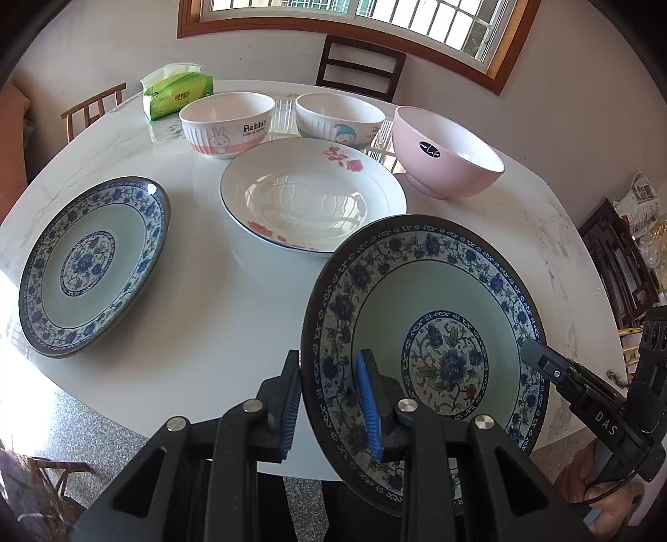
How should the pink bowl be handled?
Grip it gently but securely by the rim, and set it down softly so it doesn't chip.
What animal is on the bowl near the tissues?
A rabbit
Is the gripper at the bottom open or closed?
The gripper is open, with a gap between its two jaws.
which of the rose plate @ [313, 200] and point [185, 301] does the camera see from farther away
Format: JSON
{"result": "rose plate @ [313, 200]"}
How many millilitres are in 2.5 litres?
There are 2,500 millilitres in 2.5 litres.
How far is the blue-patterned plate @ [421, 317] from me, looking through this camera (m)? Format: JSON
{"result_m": 0.155}
